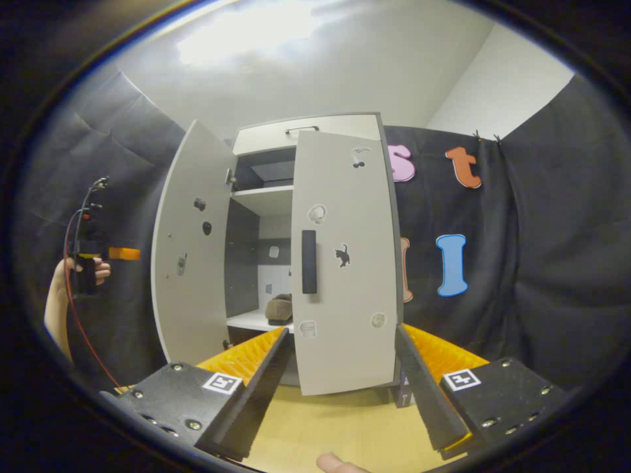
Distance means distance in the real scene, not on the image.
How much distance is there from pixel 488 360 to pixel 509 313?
0.332 m

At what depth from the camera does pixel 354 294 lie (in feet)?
1.446

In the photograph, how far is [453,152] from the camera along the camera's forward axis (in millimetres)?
837

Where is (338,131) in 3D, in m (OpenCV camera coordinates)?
(0.063, -0.380, 0.590)

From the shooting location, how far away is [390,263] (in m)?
0.469

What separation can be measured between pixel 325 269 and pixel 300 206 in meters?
0.165

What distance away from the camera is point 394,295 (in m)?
0.453

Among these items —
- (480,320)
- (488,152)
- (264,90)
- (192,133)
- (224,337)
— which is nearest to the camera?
(192,133)

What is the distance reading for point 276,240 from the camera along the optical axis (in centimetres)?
85.4

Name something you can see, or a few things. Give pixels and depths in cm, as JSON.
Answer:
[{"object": "small blue box", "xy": [402, 393], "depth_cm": 39.0}, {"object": "pale shoe cabinet", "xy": [307, 126], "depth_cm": 61.3}, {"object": "brown shoe", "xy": [279, 309], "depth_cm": 52.9}]

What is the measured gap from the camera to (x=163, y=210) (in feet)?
1.126

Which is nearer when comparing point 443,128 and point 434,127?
point 443,128

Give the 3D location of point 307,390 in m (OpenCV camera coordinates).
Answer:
(-0.033, 0.417, 0.374)

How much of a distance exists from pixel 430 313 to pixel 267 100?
2.477 meters

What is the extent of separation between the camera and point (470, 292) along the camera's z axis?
73.6 cm

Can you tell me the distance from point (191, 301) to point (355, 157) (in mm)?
577

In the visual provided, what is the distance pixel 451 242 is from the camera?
78.4 cm

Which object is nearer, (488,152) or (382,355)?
(382,355)
